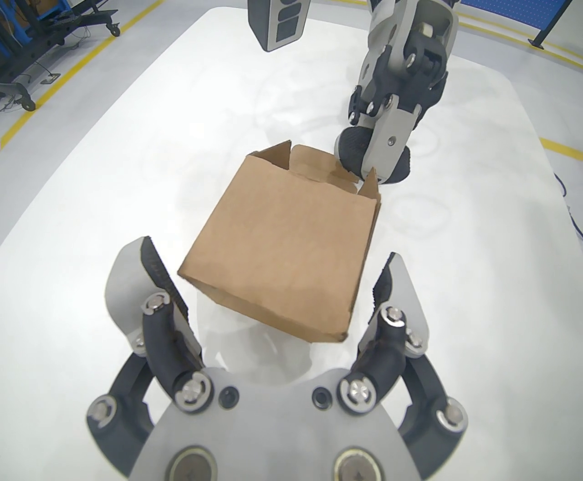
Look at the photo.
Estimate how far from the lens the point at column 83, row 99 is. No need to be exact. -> Maybe 1.23 m.
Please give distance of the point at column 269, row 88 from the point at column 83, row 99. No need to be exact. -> About 1.66 m apart.
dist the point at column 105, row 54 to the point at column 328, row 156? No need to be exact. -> Estimated: 2.25 m.
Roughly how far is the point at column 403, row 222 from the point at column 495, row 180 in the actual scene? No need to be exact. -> I'd say 0.15 m.
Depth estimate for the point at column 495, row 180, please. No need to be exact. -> Its depth is about 0.25 m.
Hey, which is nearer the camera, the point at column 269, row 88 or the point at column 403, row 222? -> That's the point at column 403, row 222.
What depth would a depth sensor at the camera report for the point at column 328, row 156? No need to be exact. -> Close to 0.22 m.
